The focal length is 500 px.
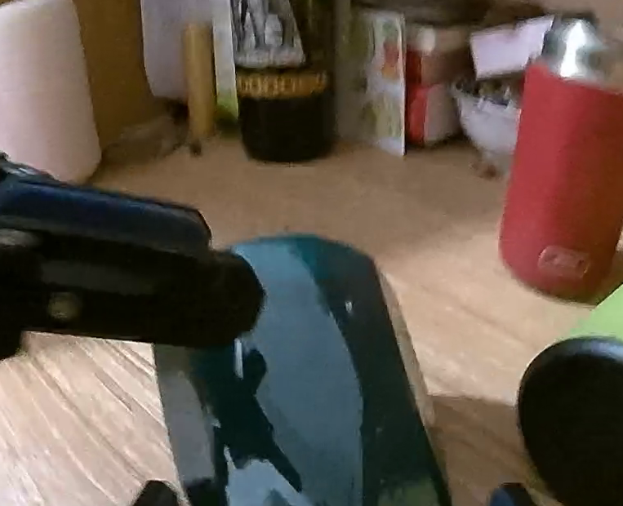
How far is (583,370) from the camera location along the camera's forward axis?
11.5 centimetres

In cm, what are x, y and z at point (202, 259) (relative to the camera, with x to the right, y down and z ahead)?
(-1.9, 0.1, 8.8)

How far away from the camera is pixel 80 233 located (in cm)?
7.8

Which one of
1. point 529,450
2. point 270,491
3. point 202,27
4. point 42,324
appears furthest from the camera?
point 202,27

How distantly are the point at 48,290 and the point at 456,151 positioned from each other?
35.5 cm

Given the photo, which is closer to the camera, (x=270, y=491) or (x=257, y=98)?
(x=270, y=491)

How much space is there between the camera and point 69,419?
0.170 meters

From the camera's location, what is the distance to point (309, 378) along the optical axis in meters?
0.099

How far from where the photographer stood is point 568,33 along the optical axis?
0.177 meters

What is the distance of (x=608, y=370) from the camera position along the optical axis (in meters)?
0.108

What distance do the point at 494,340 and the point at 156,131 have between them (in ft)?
1.193

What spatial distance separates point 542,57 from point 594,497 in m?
0.173

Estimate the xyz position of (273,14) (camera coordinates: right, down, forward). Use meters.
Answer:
(-0.025, -0.156, 0.298)

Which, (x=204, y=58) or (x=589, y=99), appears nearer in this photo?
(x=589, y=99)

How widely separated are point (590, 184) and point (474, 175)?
15.3 centimetres

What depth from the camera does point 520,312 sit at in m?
0.213

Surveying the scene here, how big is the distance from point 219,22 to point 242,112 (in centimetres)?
8.9

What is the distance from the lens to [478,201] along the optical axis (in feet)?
0.997

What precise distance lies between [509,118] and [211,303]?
282 millimetres

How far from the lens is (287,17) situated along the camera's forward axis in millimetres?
300

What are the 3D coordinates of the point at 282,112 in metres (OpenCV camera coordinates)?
(-0.020, -0.098, 0.337)

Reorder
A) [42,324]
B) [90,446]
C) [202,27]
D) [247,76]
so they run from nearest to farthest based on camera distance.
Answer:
[42,324], [90,446], [247,76], [202,27]

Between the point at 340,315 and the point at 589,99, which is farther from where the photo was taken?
the point at 589,99
